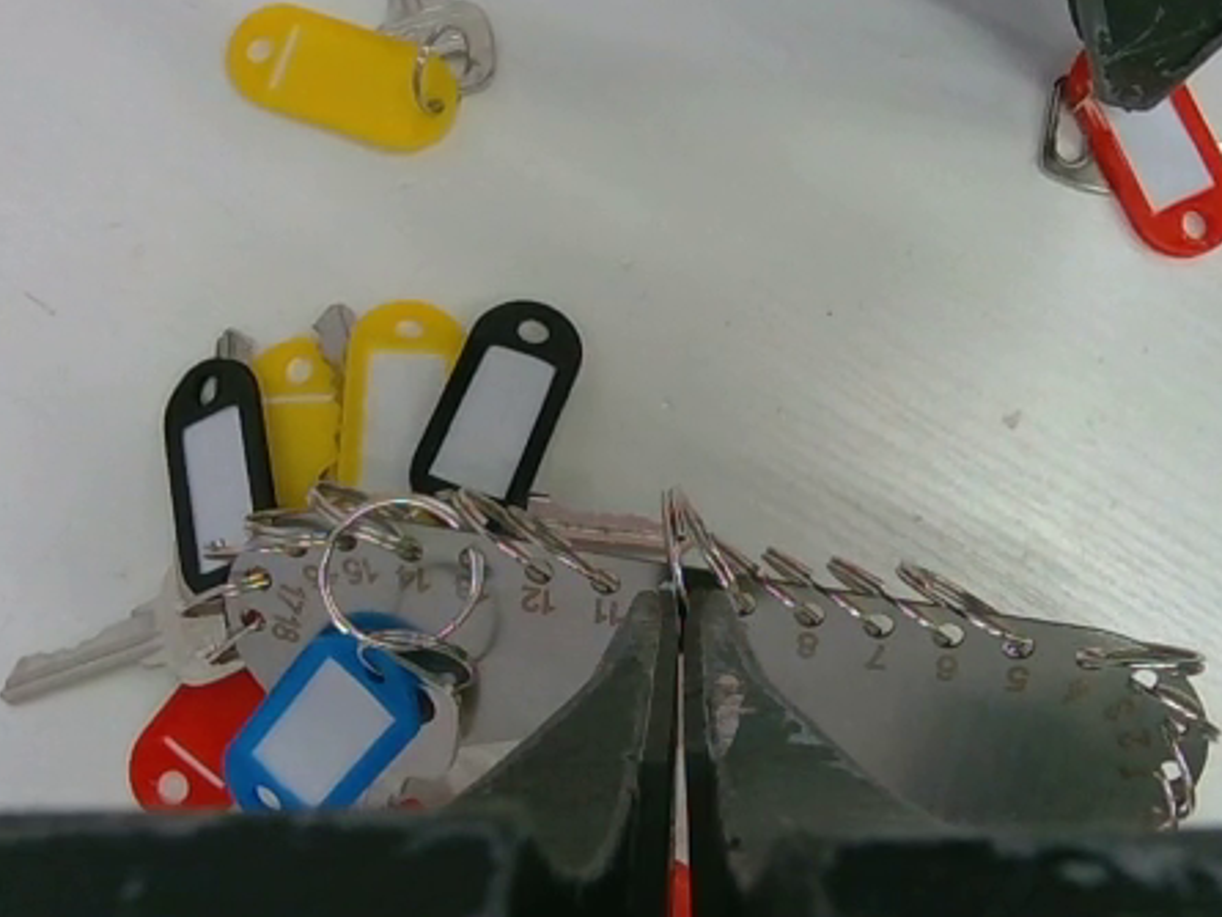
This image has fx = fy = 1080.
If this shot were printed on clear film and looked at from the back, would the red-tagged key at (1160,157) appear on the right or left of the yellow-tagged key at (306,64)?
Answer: left
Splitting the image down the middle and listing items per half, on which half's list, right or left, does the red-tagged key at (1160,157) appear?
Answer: right
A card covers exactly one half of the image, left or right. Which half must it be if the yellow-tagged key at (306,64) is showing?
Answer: right
